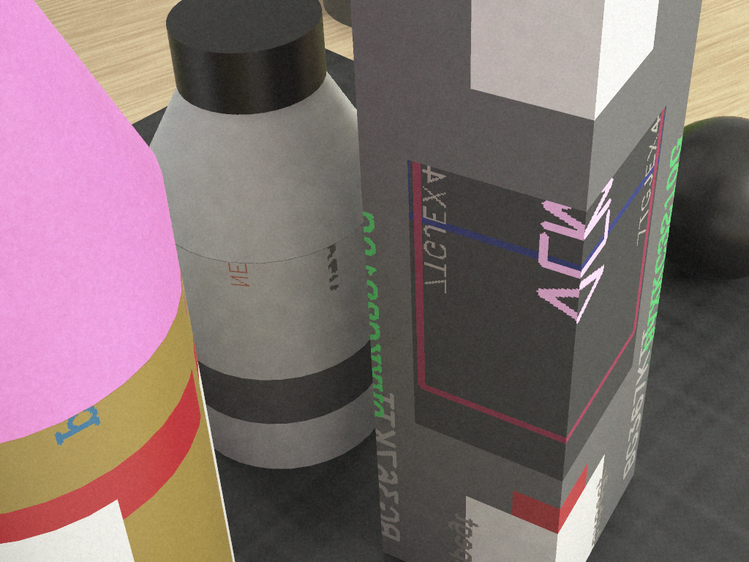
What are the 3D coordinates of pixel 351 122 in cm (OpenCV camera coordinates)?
(-0.5, -3.2, 24.1)

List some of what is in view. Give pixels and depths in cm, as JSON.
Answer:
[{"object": "bottle", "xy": [268, 230], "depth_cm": 23.2}]

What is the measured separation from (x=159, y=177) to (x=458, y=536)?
0.112m

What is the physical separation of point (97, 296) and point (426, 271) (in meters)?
0.069

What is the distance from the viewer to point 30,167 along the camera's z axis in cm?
13.6

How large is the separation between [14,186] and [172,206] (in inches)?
3.98

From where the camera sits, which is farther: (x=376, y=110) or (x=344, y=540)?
(x=344, y=540)

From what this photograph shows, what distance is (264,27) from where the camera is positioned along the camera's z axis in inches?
8.85

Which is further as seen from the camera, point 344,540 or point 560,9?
point 344,540

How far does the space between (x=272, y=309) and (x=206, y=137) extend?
3.8 centimetres

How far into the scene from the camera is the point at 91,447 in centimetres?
15.4

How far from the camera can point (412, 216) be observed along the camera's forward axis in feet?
0.632

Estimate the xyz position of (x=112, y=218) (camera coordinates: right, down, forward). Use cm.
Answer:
(-3.2, -0.8, 14.5)

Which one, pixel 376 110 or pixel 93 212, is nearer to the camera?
pixel 93 212

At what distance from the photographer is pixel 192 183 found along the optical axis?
9.14 inches

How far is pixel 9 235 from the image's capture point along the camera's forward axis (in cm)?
13.5

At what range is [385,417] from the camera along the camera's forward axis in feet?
0.746

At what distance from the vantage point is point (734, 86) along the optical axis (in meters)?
0.398
